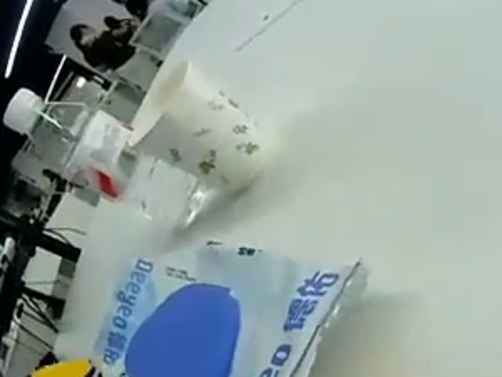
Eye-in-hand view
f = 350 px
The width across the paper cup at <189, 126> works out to 2.1in.
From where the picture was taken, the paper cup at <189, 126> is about 7.7in away.
